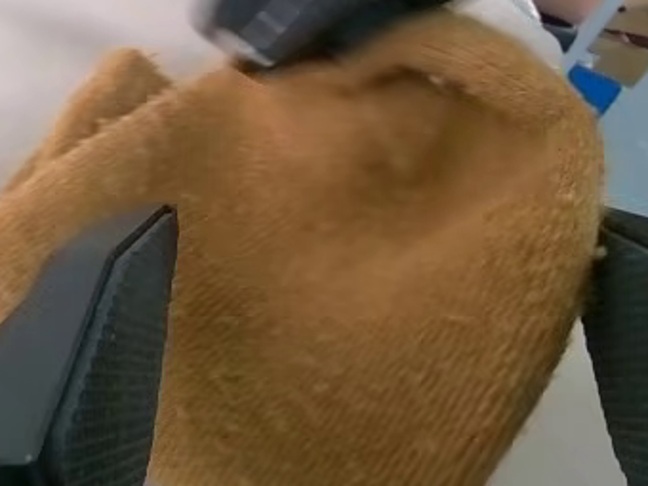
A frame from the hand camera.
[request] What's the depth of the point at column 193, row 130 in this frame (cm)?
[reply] Depth: 12.8 cm.
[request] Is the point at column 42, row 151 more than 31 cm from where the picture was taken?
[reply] no
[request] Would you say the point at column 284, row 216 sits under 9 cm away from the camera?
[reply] no
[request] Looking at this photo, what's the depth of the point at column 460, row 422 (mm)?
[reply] Depth: 94 mm.
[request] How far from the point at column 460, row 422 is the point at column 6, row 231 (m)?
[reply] It comes to 0.077 m.
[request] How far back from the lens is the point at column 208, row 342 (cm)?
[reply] 11.7 cm or so.
